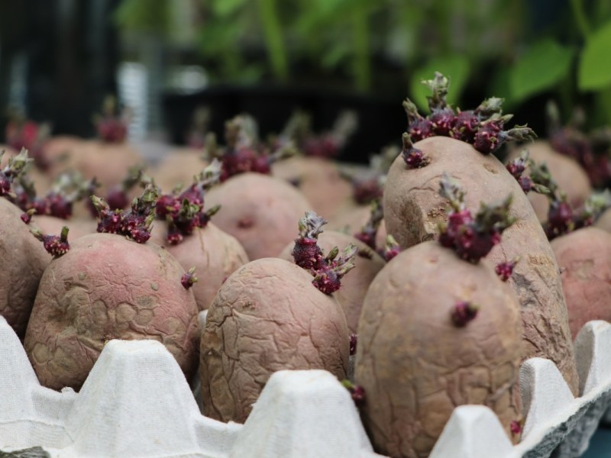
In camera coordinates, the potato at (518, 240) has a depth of 39 cm.
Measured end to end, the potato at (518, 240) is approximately 9 cm.
